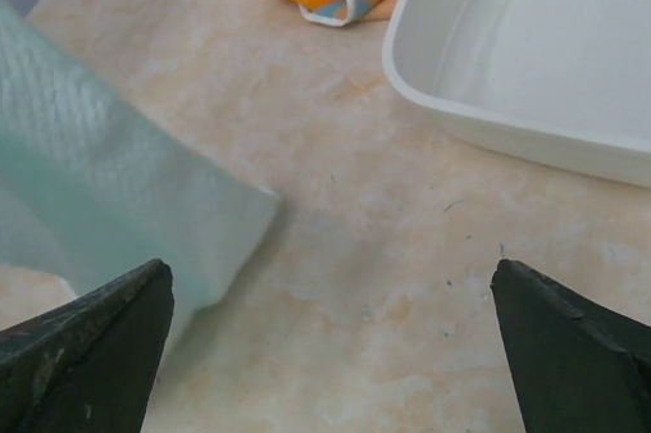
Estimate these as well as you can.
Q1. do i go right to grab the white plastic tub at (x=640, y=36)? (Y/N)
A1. Y.

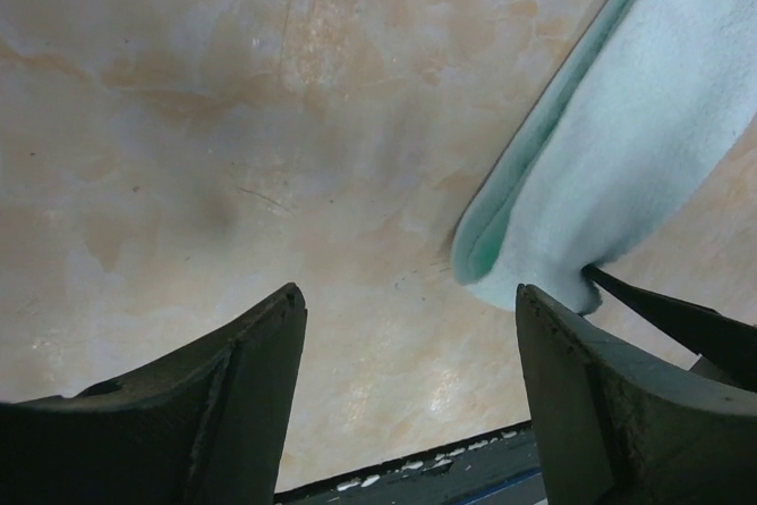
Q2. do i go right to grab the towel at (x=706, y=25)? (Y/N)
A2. Y.

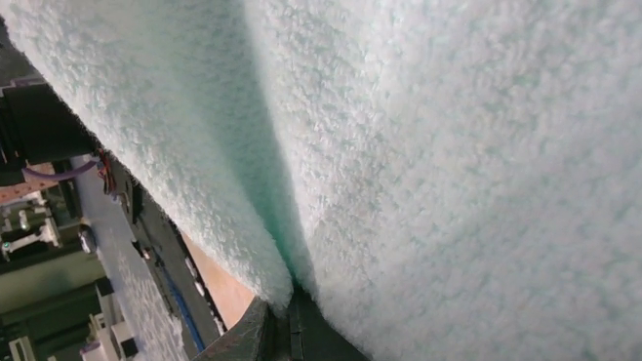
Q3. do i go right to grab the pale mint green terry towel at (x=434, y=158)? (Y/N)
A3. Y.

